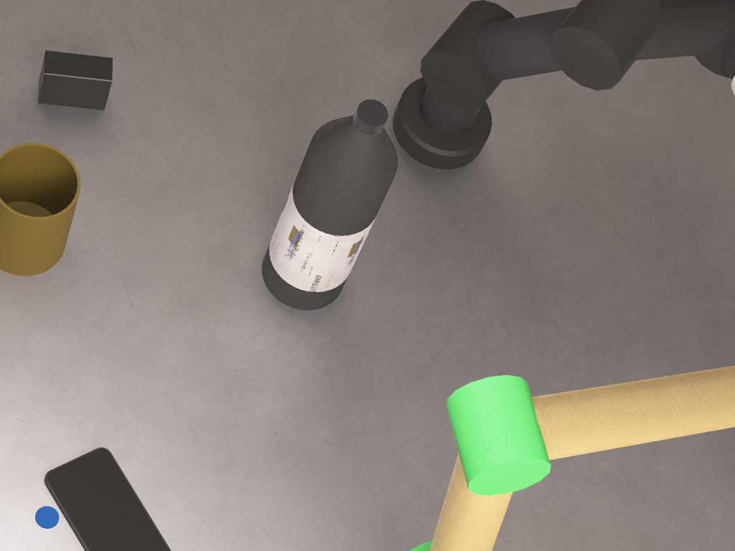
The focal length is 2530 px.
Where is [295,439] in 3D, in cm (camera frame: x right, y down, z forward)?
(-7.2, 16.4, 254.0)

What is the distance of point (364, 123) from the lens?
7.768 ft

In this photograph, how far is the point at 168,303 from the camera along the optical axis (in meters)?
2.582

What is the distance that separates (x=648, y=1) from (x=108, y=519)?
730mm

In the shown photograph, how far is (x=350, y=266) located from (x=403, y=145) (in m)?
0.217

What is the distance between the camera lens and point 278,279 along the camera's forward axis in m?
2.588

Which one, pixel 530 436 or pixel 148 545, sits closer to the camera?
pixel 530 436

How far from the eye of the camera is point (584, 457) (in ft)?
8.556

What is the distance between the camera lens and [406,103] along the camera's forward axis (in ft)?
8.958

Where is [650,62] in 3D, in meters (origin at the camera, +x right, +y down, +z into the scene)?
(0.322, -0.242, 2.881)

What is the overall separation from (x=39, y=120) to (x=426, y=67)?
41.0 centimetres

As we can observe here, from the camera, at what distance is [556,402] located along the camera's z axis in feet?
6.624

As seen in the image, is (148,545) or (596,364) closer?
(148,545)

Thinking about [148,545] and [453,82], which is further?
[453,82]

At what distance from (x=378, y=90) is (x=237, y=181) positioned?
20.8 cm

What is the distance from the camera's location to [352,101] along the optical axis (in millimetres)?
2758

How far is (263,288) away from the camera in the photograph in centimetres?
261.7
